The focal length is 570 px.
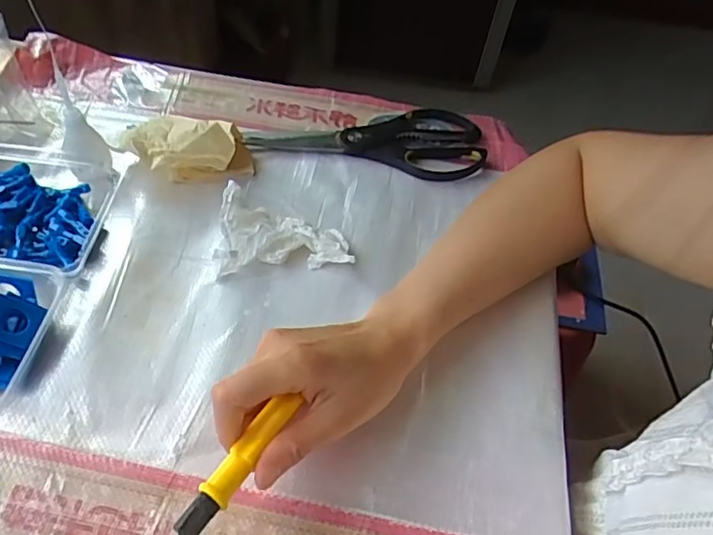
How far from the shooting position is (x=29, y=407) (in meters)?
0.358

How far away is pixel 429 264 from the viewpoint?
0.407 metres

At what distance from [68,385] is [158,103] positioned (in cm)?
31.0

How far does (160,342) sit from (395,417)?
0.173m

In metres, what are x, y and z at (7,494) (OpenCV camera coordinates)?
(-0.206, 0.135, 0.323)

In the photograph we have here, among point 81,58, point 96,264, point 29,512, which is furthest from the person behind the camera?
point 81,58

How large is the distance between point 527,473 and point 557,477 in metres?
0.018

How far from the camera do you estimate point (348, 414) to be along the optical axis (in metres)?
0.330

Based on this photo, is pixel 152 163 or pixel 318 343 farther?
pixel 152 163

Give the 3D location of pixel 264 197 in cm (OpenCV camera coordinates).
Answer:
(-7.9, -6.0, 48.4)

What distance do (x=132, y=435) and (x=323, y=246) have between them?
19.2 cm

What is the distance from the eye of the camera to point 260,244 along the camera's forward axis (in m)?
0.438

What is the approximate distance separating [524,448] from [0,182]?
0.449 m

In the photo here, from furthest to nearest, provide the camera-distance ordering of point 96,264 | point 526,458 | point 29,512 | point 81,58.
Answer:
1. point 81,58
2. point 96,264
3. point 526,458
4. point 29,512

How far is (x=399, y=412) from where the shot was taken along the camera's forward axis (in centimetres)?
38.7

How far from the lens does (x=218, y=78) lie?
0.592 metres

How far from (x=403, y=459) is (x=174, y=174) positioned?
0.297 meters

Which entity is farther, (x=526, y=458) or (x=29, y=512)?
(x=526, y=458)

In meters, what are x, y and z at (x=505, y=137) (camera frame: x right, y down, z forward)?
(0.148, -0.130, 0.579)

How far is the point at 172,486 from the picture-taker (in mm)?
335

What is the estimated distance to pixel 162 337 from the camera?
15.73 inches

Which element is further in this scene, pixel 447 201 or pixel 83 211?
pixel 447 201

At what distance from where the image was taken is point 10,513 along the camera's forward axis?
0.317 m
